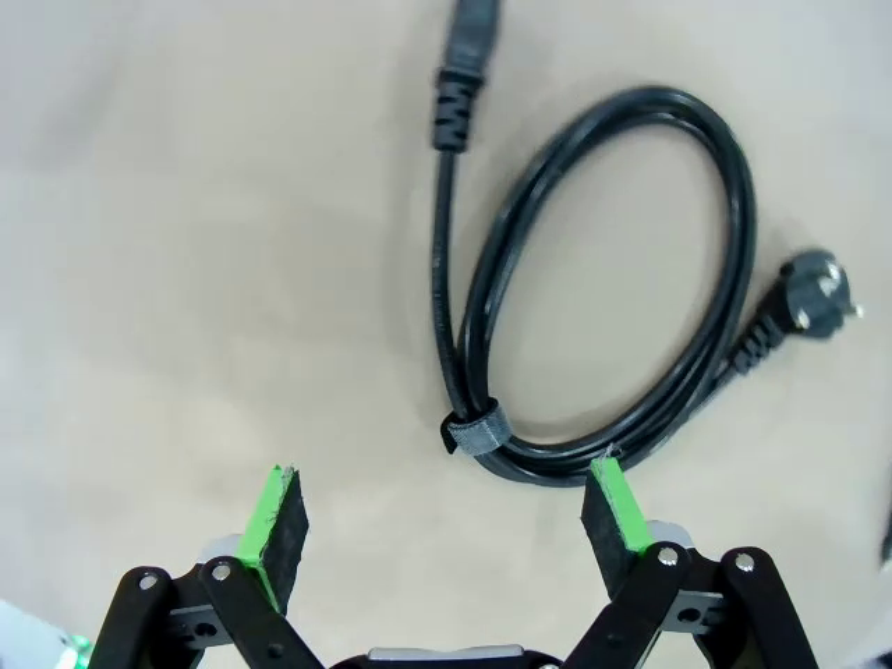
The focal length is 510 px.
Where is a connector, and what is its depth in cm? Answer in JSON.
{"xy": [460, 85], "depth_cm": 14.3}
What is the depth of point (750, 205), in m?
0.169
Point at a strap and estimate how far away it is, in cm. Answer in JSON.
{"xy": [471, 434], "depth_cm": 17.3}
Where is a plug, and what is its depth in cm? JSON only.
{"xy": [813, 293], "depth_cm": 15.6}
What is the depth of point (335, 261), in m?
0.174
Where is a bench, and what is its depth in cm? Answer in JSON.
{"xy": [169, 252], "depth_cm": 16.9}
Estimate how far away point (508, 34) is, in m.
0.157
